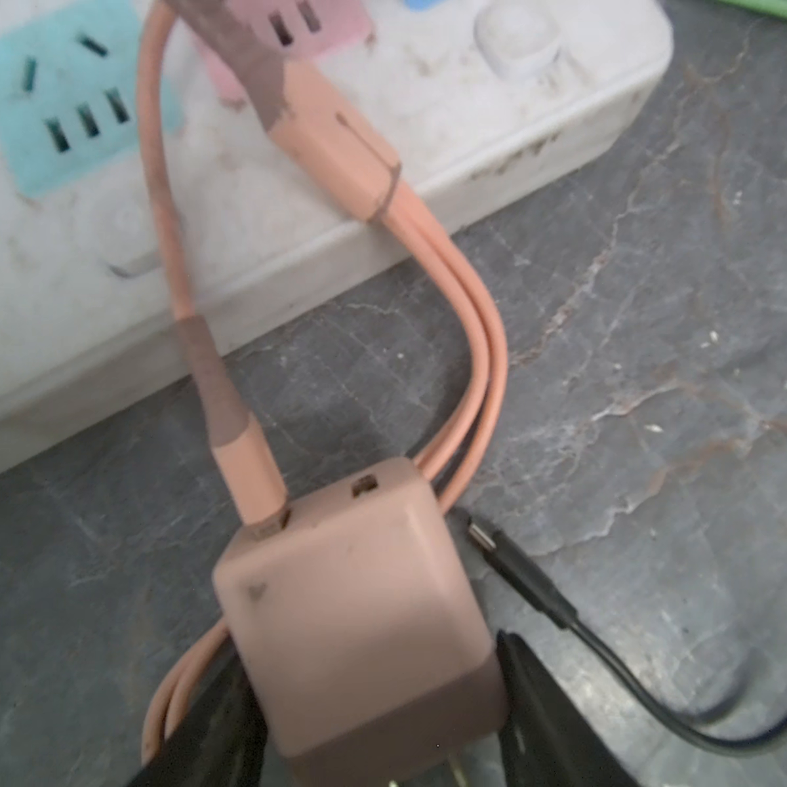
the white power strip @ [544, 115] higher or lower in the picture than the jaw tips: higher
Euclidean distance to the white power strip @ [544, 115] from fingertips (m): 0.11
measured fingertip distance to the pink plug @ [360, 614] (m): 0.03
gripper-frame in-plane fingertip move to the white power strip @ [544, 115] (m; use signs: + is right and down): [0.03, -0.10]
